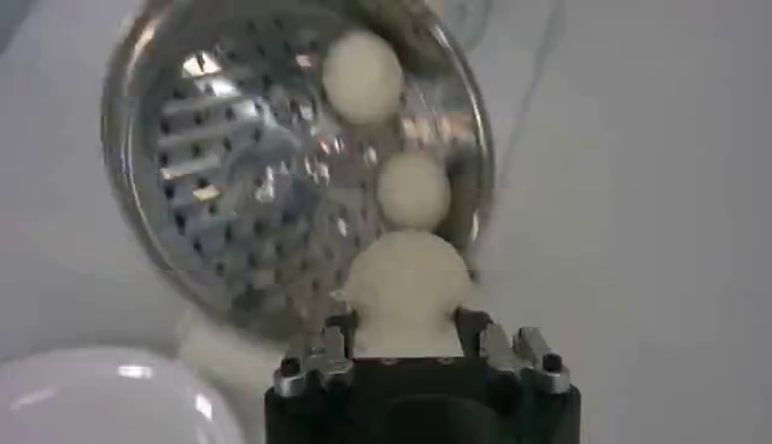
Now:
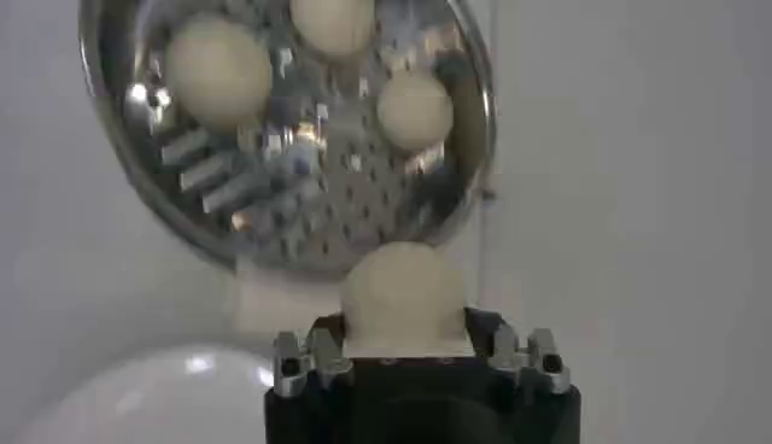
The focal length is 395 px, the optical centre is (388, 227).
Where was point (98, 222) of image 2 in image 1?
[88, 212]
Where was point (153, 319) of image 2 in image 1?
[114, 318]
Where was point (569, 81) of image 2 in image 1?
[581, 180]
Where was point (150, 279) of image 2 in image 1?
[122, 278]
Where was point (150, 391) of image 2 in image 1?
[88, 389]
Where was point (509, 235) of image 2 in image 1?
hidden
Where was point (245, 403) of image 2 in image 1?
[179, 423]
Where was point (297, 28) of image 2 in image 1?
[323, 85]
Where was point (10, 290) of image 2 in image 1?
out of view
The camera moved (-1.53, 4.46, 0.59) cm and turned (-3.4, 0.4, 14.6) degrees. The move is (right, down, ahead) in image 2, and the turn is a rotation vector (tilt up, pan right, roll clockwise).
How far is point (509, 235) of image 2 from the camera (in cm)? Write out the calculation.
In image 1: hidden, so can't triangulate
Depth ~ 57.3 cm
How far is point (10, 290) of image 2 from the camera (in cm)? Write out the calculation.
In image 1: out of view, so can't triangulate
Depth ~ 35.3 cm
